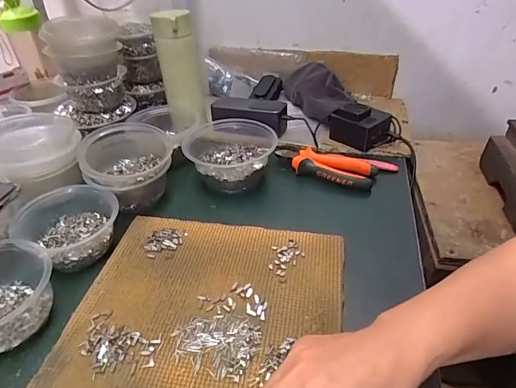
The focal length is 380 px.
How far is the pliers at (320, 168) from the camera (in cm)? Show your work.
Edges: (274, 152), (374, 177)
True span across the view ≈ 15.9 cm
Span in the image = √((374 - 274)² + (177 - 152)²) = 103 px
Distance = focal length · true span / span in the image = 380 · 15.9 / 103 = 58.7 cm
